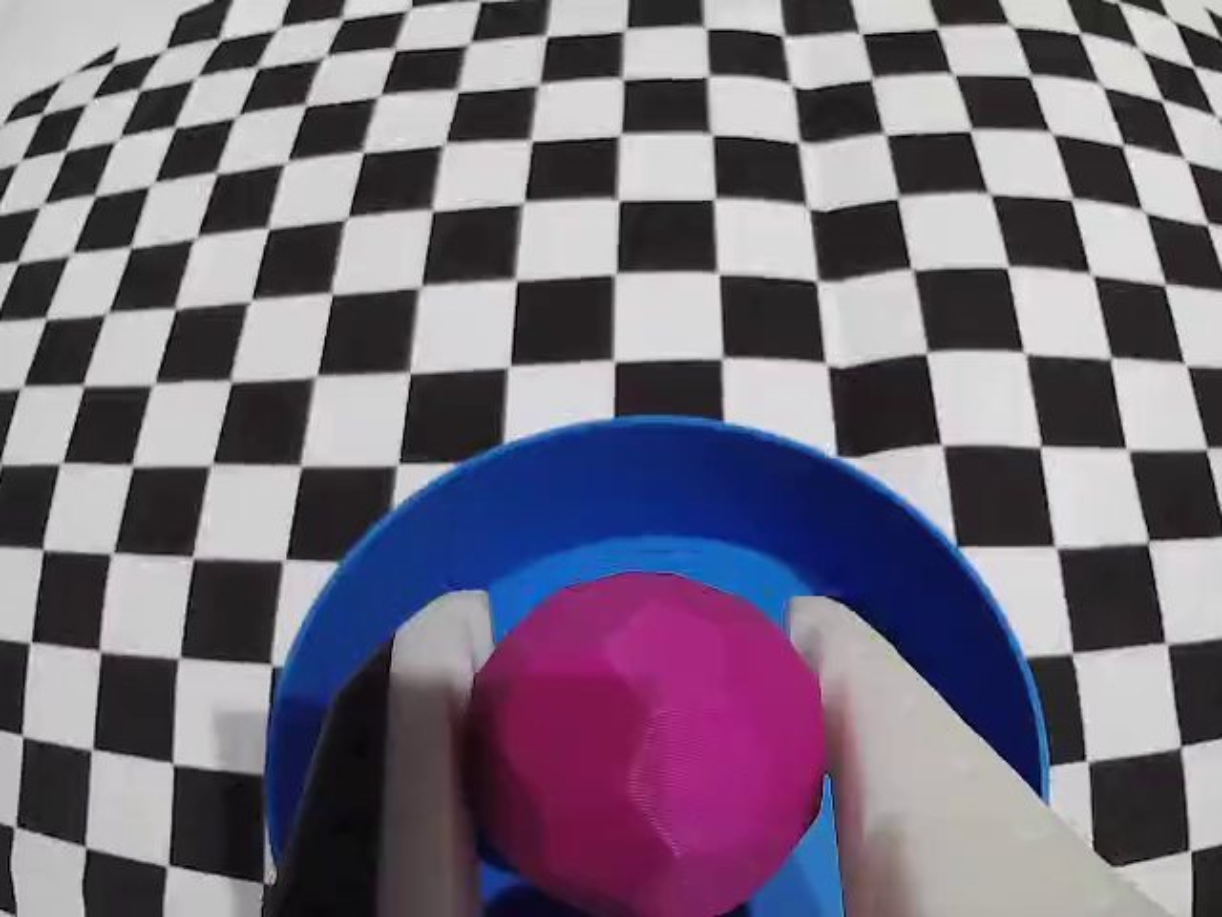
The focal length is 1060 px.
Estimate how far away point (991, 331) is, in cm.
19.8
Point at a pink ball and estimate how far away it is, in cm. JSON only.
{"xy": [646, 715], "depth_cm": 8.1}
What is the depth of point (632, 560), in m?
0.178
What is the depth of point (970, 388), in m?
0.192
